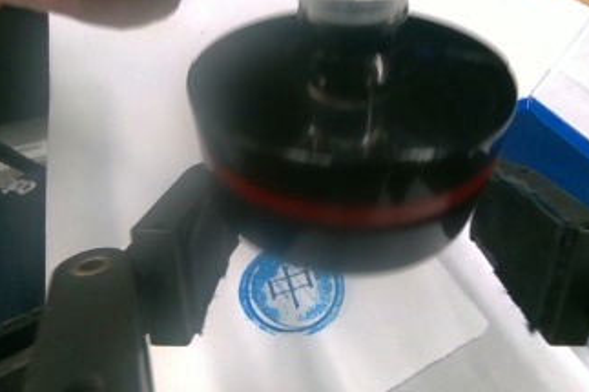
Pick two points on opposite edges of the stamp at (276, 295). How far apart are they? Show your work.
True size ≈ 4.2 cm
Opposite edges: (239, 284), (335, 313)
Size in pixels = sqrt((335 - 239)^2 + (313 - 284)^2) = 100 px
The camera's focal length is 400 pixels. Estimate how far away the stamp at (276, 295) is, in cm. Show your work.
Distance = focal length * true size / size in pixels = 400 * 4.2 / 100 = 16.8 cm
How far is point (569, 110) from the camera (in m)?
0.275
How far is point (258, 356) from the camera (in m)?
0.149
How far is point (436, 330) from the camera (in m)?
0.159
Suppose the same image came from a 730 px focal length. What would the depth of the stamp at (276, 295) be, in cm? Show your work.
Distance = focal length * true size / size in pixels = 730 * 4.2 / 100 = 30.7 cm
